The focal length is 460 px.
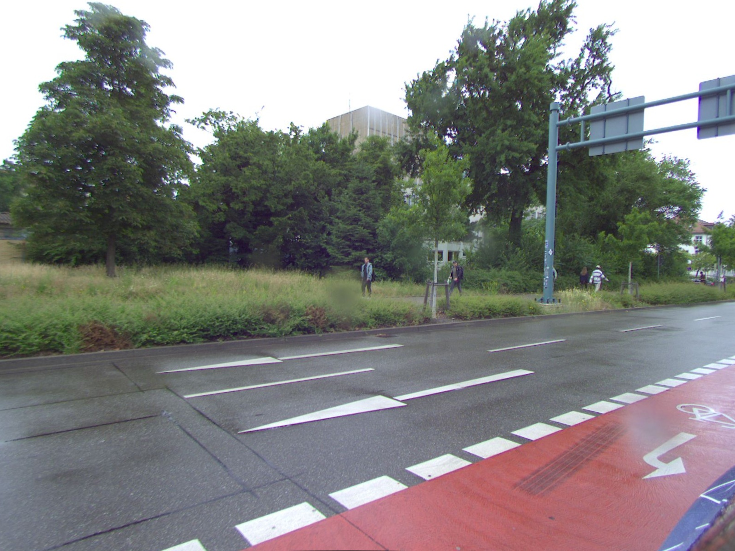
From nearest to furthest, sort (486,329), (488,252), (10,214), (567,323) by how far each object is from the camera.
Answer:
(486,329) → (567,323) → (10,214) → (488,252)

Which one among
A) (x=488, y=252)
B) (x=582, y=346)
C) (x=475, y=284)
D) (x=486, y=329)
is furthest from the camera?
(x=488, y=252)

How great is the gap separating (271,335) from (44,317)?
4.06 metres

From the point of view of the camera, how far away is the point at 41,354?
23.6 ft

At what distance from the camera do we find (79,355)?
286 inches

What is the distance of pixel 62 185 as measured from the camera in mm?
16543

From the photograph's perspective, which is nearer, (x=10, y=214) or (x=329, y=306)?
(x=329, y=306)

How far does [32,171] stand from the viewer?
16.6 meters

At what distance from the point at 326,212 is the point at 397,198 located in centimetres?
499

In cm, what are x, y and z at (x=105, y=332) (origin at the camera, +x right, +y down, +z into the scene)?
(-462, 97, 785)

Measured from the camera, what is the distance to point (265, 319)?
9773mm

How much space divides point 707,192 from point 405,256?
3195 cm

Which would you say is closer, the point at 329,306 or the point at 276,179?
the point at 329,306

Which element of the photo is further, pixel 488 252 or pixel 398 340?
pixel 488 252

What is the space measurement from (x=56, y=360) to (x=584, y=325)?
1303 cm

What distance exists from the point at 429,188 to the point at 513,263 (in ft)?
52.9

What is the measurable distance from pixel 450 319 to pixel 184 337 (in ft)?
25.2

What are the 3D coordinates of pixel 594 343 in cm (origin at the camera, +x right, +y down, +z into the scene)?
(495, 143, 1023)

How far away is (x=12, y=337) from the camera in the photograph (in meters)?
6.98

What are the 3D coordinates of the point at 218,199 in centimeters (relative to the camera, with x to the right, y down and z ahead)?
(-892, -439, 2699)

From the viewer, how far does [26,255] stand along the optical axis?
75.6ft

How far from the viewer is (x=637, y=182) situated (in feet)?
122

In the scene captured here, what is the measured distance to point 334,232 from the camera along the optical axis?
83.4ft
